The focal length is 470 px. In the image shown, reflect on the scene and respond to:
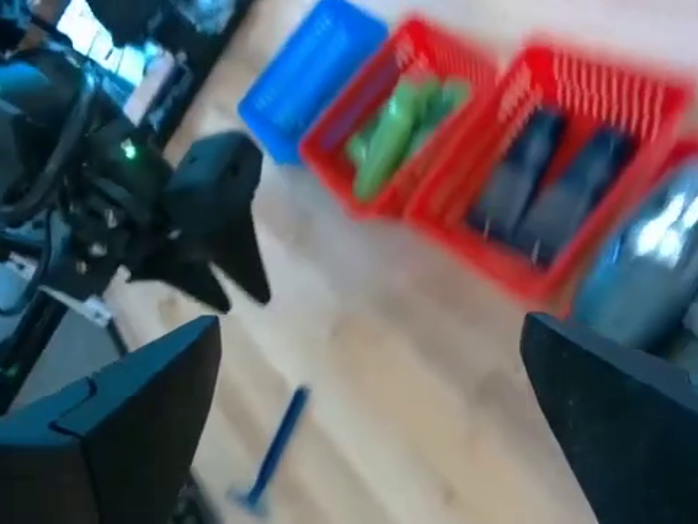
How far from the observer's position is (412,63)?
41.8 centimetres

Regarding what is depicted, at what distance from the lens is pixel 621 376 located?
8.2cm

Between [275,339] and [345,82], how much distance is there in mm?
272

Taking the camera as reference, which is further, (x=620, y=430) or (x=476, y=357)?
(x=476, y=357)

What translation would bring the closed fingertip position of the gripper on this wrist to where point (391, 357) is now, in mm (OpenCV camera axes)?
(26, 58, 272)

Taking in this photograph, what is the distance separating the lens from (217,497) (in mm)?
443

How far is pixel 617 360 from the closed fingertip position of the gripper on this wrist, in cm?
4.7

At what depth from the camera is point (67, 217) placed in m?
0.26

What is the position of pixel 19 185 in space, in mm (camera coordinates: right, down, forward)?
(-159, -37, 222)

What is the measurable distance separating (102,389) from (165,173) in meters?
0.25

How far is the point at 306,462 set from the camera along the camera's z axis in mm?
398

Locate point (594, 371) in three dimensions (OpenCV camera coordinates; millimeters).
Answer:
(46, 21, 90)

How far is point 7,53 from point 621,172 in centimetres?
37.0

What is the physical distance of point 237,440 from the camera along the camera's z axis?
0.45 meters

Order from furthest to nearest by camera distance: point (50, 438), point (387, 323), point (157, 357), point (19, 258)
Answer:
point (19, 258) → point (387, 323) → point (157, 357) → point (50, 438)

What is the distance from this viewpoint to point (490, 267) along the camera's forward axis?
0.33 metres

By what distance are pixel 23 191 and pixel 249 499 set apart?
31.8 cm

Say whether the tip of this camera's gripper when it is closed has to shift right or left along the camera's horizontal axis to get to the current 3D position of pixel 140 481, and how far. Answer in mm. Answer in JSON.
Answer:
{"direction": "left", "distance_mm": 40}

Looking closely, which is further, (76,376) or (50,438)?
(76,376)

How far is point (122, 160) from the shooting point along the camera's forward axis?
27.9cm

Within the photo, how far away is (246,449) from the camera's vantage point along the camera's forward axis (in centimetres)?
44.0

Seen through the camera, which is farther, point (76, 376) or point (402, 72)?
point (76, 376)

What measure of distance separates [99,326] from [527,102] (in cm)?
59.5

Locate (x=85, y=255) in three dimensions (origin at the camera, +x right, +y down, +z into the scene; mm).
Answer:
(-149, -4, 262)

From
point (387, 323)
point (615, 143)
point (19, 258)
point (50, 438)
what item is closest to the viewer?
point (50, 438)

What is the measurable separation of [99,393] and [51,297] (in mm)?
762

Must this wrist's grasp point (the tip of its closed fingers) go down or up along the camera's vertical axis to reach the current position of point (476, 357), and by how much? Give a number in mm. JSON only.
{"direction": "down", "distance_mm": 50}
